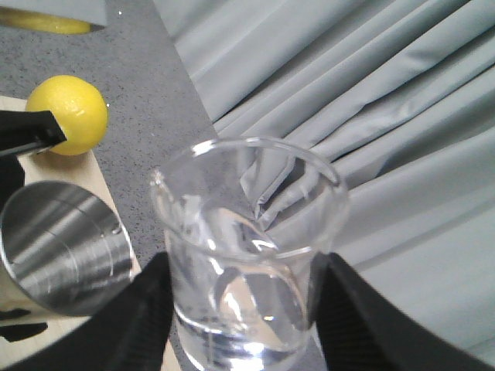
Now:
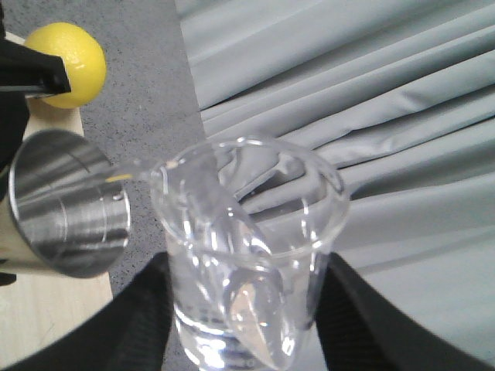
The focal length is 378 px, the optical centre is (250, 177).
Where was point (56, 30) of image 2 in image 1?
[52, 84]
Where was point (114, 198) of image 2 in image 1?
[113, 232]
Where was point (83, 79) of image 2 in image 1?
[85, 124]
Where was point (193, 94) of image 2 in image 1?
[202, 109]
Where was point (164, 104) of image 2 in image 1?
[175, 126]
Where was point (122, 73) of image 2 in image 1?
[128, 107]
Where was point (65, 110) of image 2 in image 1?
[79, 156]
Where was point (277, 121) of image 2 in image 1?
[288, 115]
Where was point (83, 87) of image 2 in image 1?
[87, 131]
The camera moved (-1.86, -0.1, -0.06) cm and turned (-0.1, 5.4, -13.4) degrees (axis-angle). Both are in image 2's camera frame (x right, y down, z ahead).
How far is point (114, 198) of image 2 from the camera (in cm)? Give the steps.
In image 1: (113, 232)
Lens distortion: small
Corrected for the turn = (113, 232) rotated by (0.1, -5.4, 13.4) degrees = (62, 195)
Disparity in x = 62 - 114 = -52 px
Pixels from centre = 62 - 250 = -188 px
Depth = (focal length * move right - pixels from centre * move ahead) / disparity = (378 * (-1.86) - (-188) * (-0.06)) / (-52) = (-703.08 - 11.28) / (-52) = -714.36 / (-52) = 13.7 cm
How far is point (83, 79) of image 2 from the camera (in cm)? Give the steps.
In image 1: (85, 124)
Lens distortion: small
Corrected for the turn = (85, 124) rotated by (0.1, -5.4, 13.4) degrees = (59, 78)
Disparity in x = 59 - 83 = -24 px
Pixels from centre = 59 - 250 = -191 px
Depth = (focal length * move right - pixels from centre * move ahead) / disparity = (378 * (-1.86) - (-191) * (-0.06)) / (-24) = (-703.08 - 11.46) / (-24) = -714.54 / (-24) = 29.8 cm
